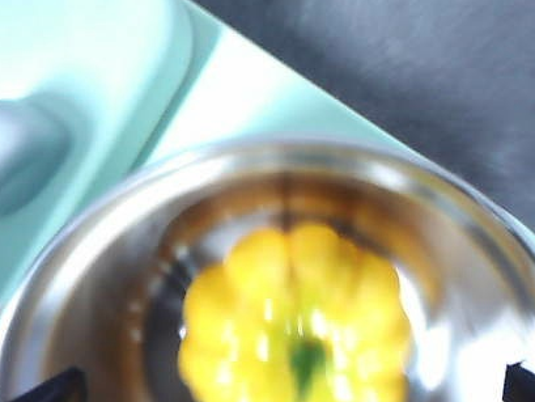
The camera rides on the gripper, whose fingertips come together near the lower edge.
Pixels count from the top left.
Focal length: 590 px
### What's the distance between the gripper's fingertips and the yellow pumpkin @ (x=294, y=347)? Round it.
6 cm, roughly.

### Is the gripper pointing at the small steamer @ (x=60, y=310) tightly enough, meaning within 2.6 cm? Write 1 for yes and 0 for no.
0

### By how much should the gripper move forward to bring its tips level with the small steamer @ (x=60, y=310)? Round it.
Close to 4 cm.

